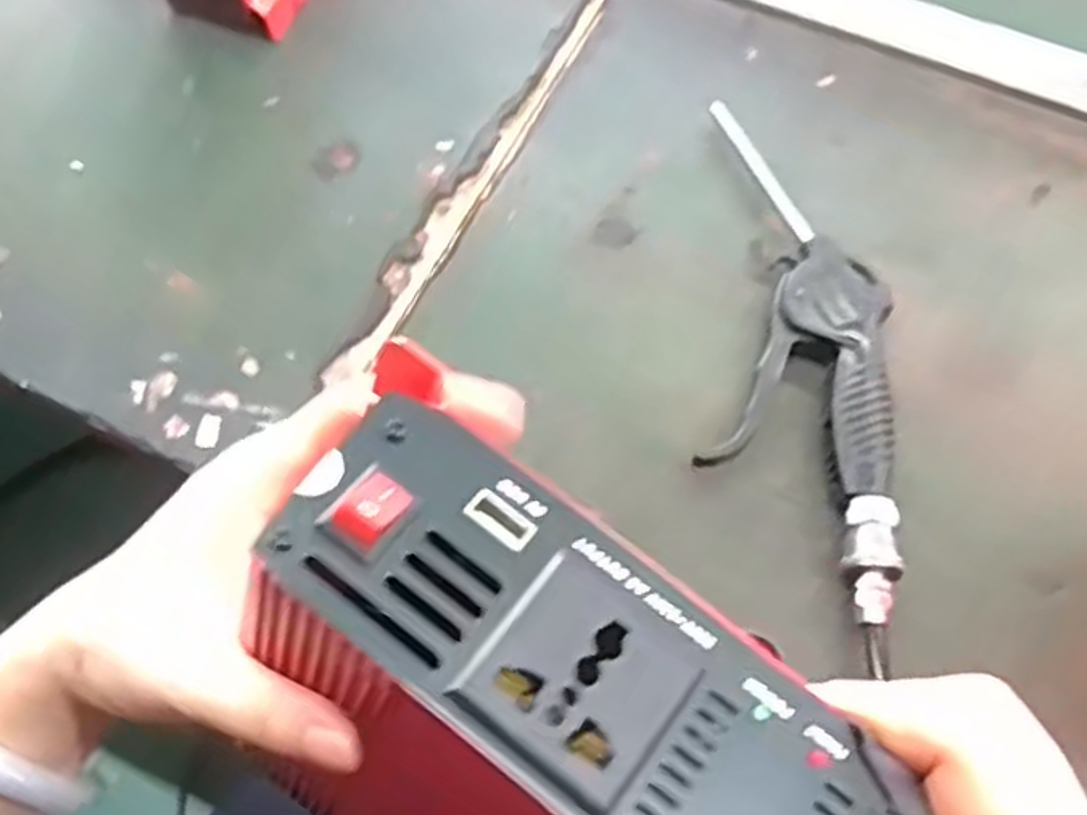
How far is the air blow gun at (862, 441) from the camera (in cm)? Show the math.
Edges: (716, 100), (884, 679)
Actual span ≈ 27.6 cm
Apparent span = √((884 − 716)² + (679 − 100)²) = 603 px
Focal length ≈ 1030 px
Distance from the camera = focal length × actual span / apparent span = 1030 × 27.6 / 603 = 47.1 cm
